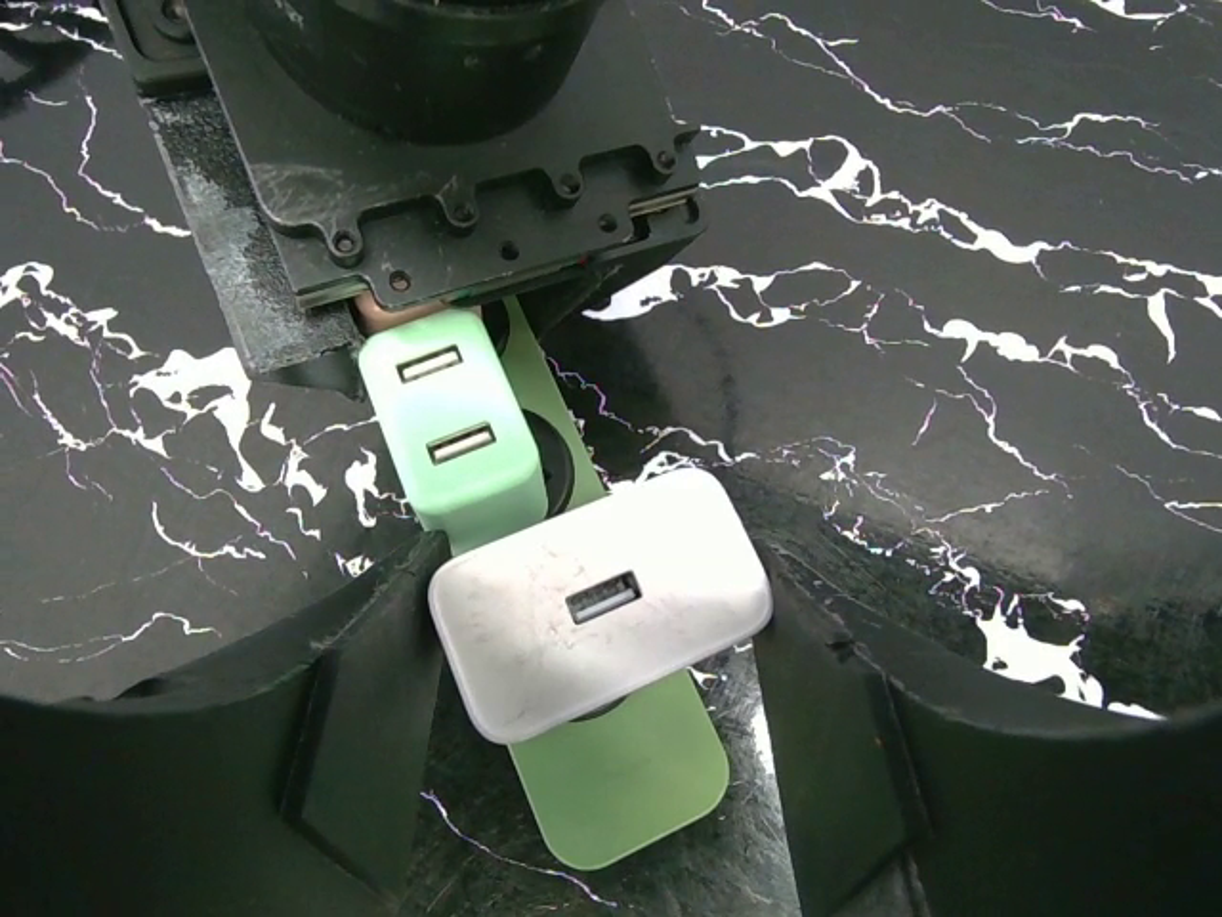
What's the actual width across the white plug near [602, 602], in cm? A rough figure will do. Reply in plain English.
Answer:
The span of the white plug near [602, 602] from edge to edge is 3 cm.
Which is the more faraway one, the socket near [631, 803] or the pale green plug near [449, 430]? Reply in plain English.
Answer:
Comparing the socket near [631, 803] with the pale green plug near [449, 430], the object at greater depth is the socket.
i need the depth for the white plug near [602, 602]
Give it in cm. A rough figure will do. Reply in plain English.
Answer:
The distance between the lens and the white plug near [602, 602] is 13 cm.
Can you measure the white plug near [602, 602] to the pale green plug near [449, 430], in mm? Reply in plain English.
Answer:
The 3D distance between the white plug near [602, 602] and the pale green plug near [449, 430] comes to 44 mm.
